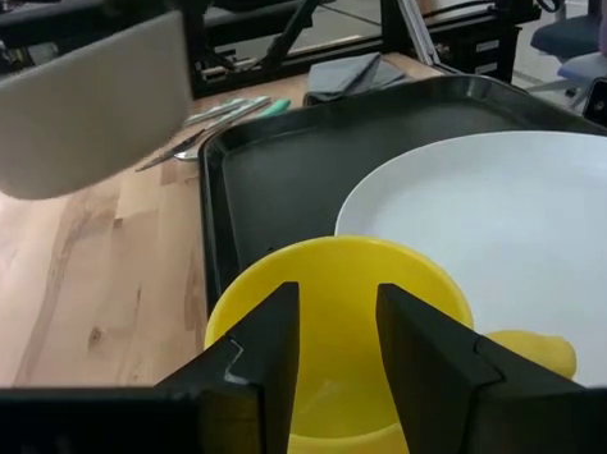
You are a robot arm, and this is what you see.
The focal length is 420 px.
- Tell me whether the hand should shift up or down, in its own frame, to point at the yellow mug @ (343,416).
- Shift down.
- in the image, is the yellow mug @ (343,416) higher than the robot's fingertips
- No.
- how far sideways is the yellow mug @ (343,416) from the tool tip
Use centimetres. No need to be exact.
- My estimate is 1 centimetre to the right.
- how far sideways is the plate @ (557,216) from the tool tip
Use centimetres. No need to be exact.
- My estimate is 17 centimetres to the right.
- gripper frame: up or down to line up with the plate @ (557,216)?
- You'd move down.
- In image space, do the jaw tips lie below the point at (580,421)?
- No.
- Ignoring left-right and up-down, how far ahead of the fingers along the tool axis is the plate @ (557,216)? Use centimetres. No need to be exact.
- 18 centimetres or so.
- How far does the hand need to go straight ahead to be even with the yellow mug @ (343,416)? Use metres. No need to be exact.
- Looks like 0.06 metres.
